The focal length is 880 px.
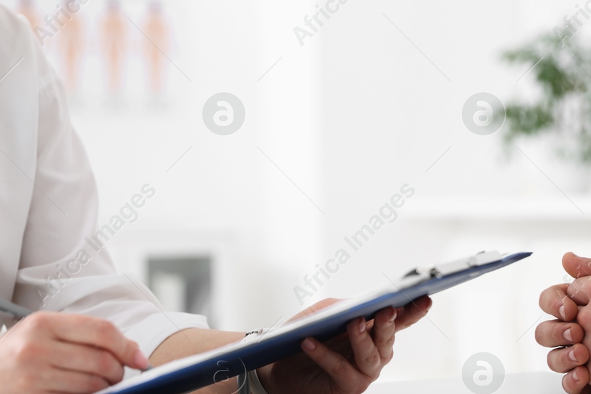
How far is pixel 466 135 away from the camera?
3.88 m

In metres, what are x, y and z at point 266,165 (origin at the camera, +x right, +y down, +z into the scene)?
(-0.14, -0.16, 4.37)

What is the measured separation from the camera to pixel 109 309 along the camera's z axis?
104cm

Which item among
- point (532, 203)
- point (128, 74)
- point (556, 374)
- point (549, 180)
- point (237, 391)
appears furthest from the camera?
point (128, 74)

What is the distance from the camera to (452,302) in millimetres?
3527

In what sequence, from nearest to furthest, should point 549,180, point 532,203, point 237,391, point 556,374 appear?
1. point 237,391
2. point 556,374
3. point 532,203
4. point 549,180

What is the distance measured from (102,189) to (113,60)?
1.94ft

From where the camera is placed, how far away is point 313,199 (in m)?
3.81

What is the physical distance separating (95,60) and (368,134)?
1.29m

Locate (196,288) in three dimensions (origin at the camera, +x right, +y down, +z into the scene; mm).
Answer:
(-445, 415, 3999)

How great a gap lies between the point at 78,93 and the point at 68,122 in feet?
9.53

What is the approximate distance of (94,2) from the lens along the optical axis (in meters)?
4.09

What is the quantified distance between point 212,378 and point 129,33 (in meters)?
3.69

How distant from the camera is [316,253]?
12.4 feet

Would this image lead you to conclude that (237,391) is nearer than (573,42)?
Yes

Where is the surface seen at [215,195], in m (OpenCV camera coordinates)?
(-0.38, -0.01, 4.31)

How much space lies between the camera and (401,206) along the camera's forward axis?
3759 millimetres

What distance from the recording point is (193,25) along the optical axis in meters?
4.30

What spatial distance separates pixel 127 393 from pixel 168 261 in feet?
11.0

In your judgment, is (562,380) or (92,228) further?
(92,228)

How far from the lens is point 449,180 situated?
12.8 ft

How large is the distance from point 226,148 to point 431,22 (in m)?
1.18

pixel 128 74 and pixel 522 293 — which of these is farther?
pixel 128 74
